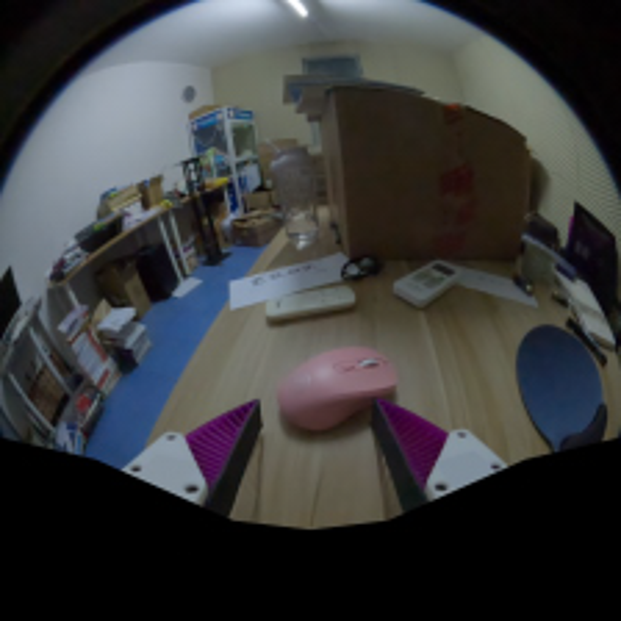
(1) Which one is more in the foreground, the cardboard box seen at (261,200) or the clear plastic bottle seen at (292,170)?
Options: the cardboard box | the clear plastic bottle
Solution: the clear plastic bottle
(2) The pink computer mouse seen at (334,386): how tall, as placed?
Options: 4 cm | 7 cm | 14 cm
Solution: 4 cm
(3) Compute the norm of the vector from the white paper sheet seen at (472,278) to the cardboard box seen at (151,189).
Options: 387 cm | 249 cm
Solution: 249 cm
